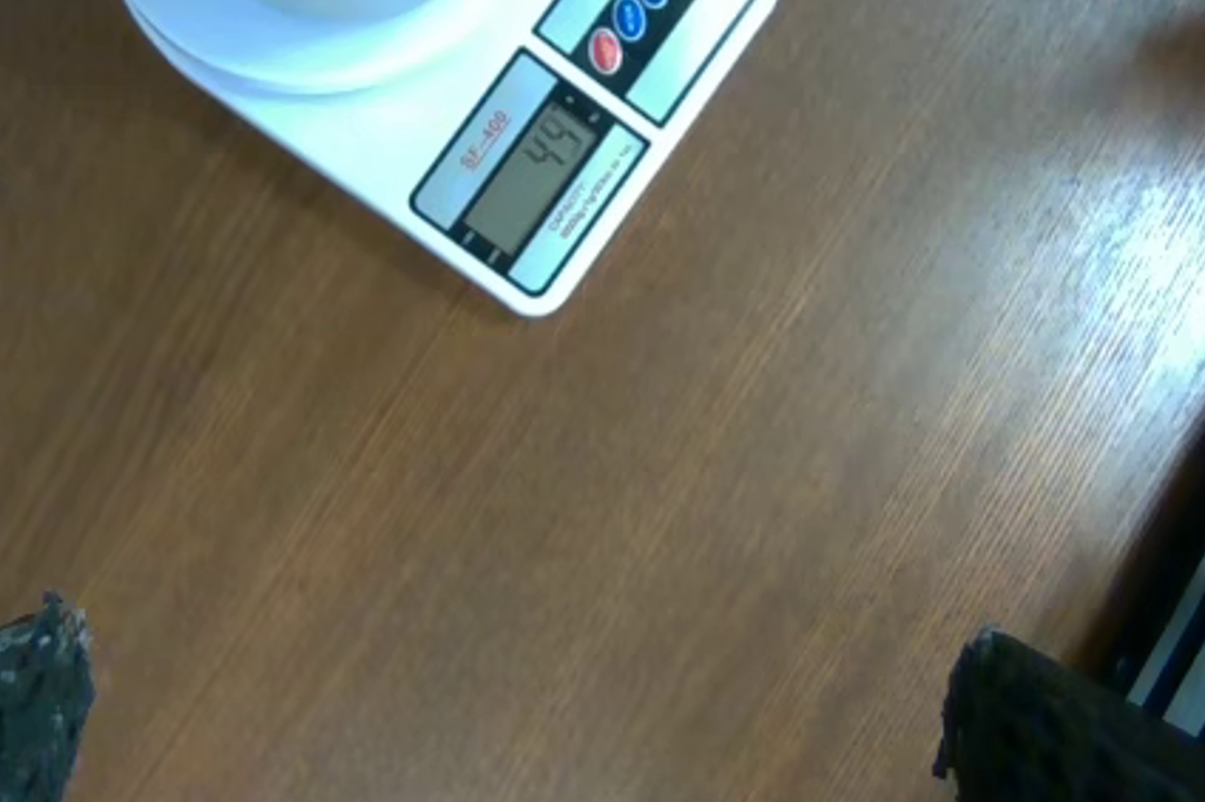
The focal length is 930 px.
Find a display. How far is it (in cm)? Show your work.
Location: (561, 137)
Opposite edges: (486, 239), (575, 117)
Span in pixels = sqrt((575 - 486)^2 + (239 - 117)^2) = 151 px
Physical span: about 5.2 cm
Distance from the camera = focal length * physical span / span in pixels = 930 * 5.2 / 151 = 32.0 cm
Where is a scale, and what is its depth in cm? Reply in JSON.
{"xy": [490, 106], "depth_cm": 31.3}
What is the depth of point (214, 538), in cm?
32.2
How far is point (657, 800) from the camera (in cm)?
31.6
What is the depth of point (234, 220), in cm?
33.2
